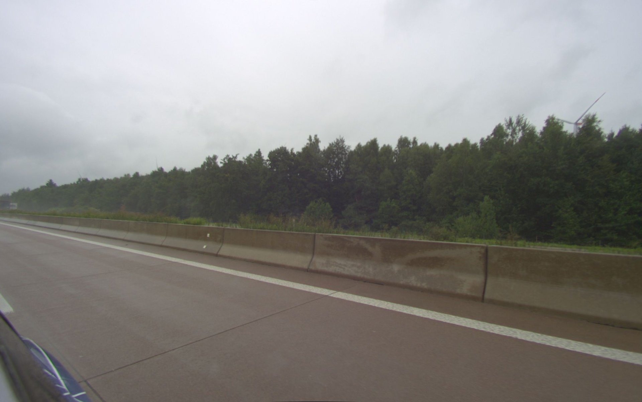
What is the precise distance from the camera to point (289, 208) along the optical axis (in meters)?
74.5

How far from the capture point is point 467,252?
5236mm

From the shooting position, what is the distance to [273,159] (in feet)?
249

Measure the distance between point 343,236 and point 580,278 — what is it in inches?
163

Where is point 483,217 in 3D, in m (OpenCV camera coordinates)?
(24.34, 2.55, 48.44)

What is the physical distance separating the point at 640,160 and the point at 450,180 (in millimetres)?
23639

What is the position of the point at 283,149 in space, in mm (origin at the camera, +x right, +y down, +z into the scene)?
(-7512, -11335, 77469)

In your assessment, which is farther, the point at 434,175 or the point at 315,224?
the point at 434,175

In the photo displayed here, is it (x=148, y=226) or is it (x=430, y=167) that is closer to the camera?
(x=148, y=226)

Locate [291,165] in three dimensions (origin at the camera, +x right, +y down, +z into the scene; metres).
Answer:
(-5.57, -7.47, 75.33)

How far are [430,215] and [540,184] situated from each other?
21320mm

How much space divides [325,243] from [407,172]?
67.3m

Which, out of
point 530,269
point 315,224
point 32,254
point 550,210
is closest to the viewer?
point 530,269

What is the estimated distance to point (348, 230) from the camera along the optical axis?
7794mm

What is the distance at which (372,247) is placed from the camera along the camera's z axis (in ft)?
20.8

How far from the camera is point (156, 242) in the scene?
1208 centimetres

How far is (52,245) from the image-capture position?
1320 centimetres

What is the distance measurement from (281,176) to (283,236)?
67.5 metres

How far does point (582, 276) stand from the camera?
4318mm

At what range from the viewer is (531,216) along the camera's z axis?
47038 mm

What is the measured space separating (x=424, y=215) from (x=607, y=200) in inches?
1123

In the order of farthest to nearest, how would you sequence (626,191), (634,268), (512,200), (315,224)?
(512,200), (626,191), (315,224), (634,268)

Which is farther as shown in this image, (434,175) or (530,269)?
(434,175)
